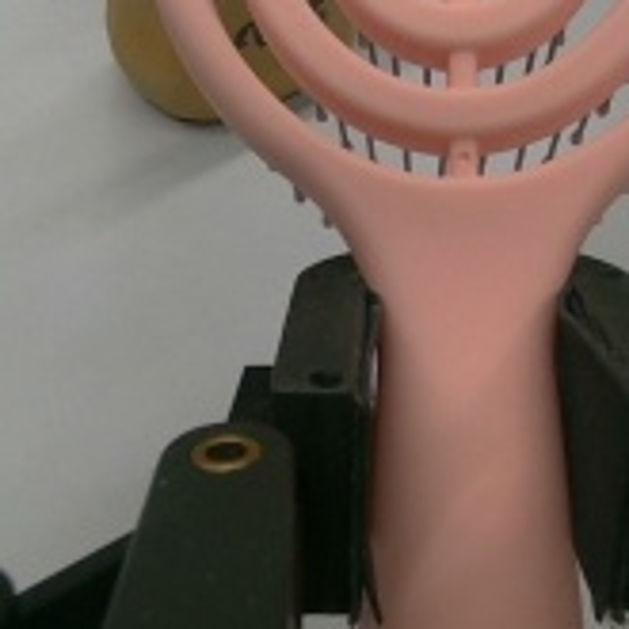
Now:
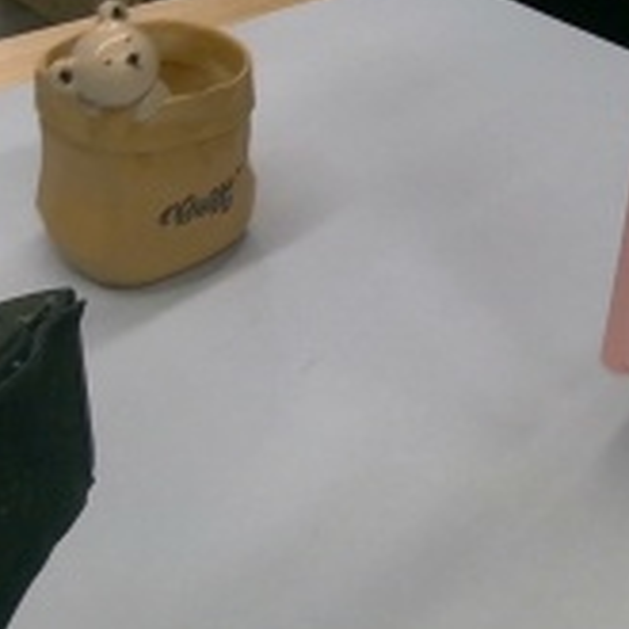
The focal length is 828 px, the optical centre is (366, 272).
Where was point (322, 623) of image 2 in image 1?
hidden
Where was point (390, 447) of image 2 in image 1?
hidden
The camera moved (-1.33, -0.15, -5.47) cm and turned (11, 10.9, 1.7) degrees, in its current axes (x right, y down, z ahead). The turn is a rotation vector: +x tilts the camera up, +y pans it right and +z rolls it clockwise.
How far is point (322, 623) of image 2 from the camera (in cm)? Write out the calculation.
In image 1: hidden, so can't triangulate
Estimated depth ≈ 22.4 cm
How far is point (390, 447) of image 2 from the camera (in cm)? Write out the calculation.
In image 1: hidden, so can't triangulate
Estimated depth ≈ 27.3 cm
